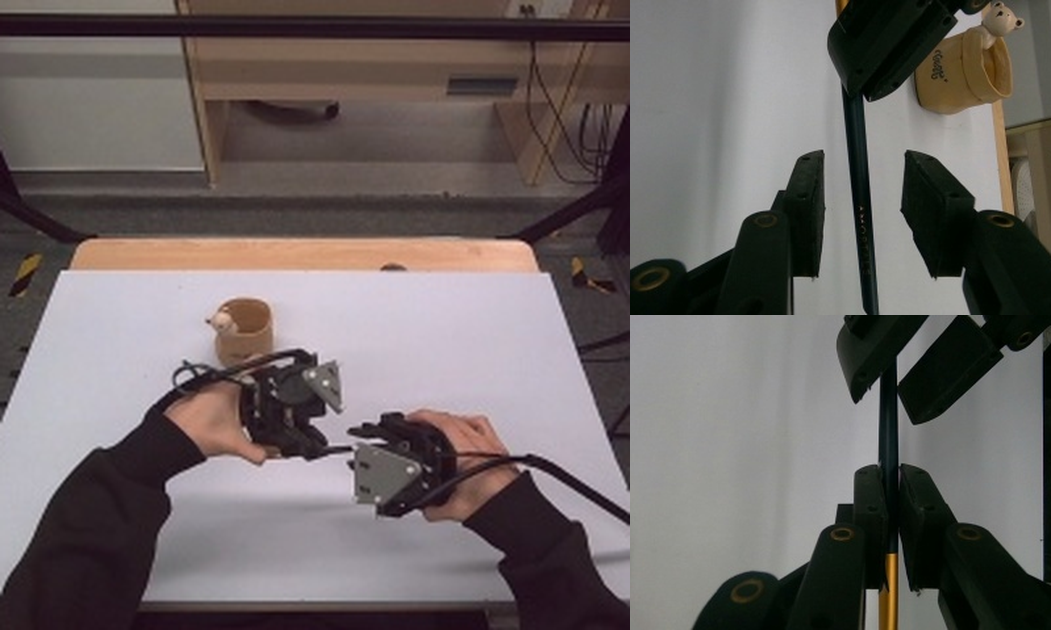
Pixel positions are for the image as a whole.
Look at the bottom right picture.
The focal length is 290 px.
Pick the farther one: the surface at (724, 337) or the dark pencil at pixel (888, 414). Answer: The surface at (724, 337).
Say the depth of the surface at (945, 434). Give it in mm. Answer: ~210mm.
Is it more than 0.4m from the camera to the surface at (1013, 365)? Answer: No.
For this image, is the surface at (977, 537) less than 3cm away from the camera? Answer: No.
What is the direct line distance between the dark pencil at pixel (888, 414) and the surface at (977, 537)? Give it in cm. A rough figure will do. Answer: ~5cm.
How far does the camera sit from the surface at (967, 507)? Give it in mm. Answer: ~203mm.
